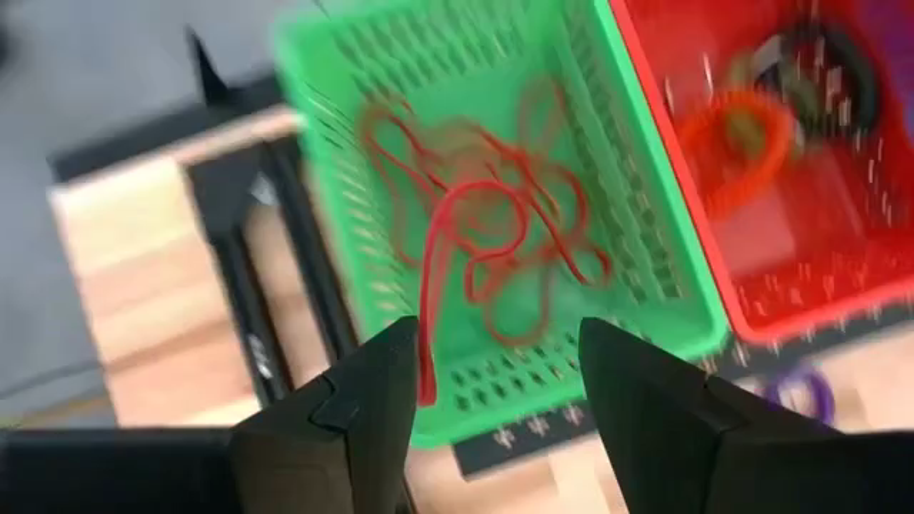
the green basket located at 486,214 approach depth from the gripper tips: 4.1 inches
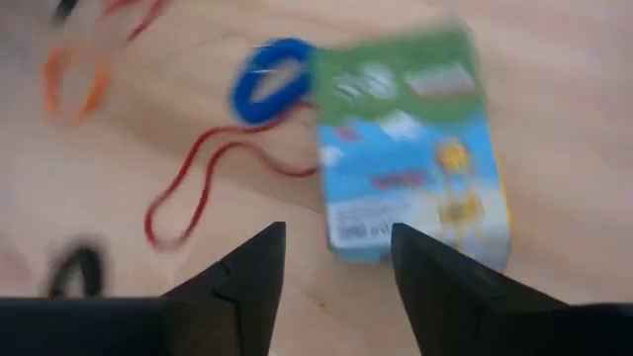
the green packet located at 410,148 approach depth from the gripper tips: 1.5 inches
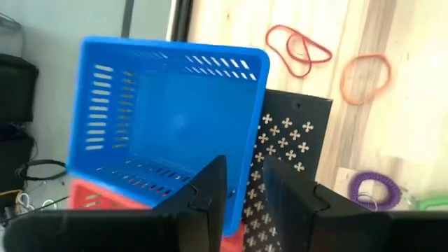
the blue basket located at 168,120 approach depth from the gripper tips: 4.3 inches
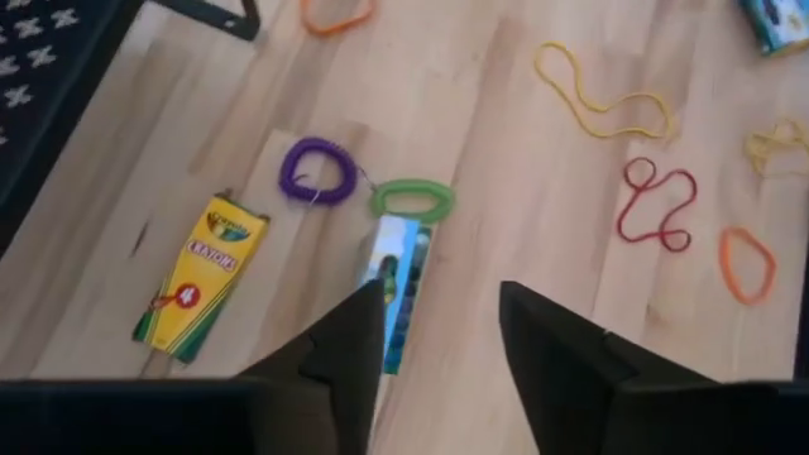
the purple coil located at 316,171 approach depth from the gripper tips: 7.5 inches
